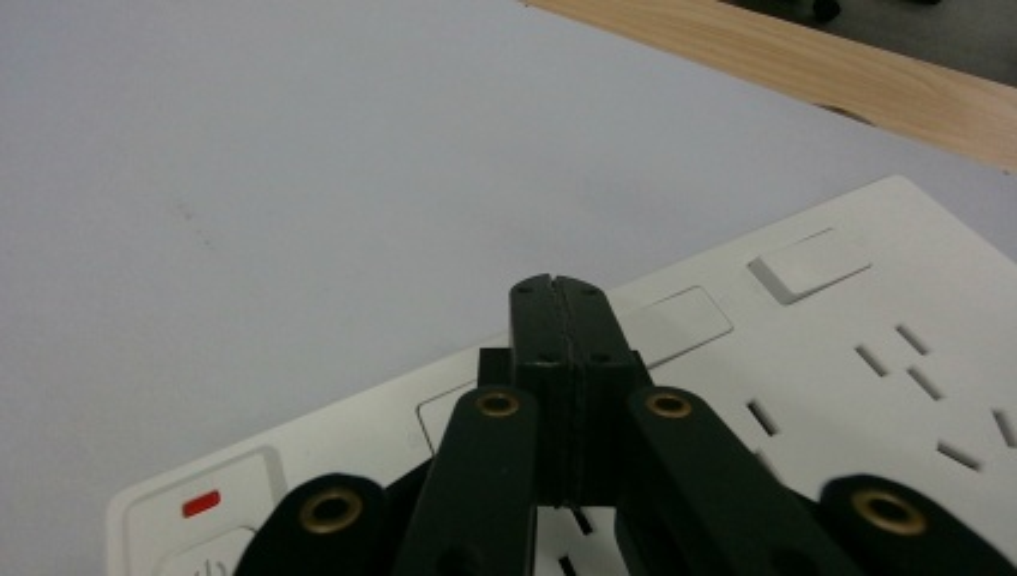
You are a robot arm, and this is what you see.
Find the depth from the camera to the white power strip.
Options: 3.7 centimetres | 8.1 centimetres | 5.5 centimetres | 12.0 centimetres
12.0 centimetres
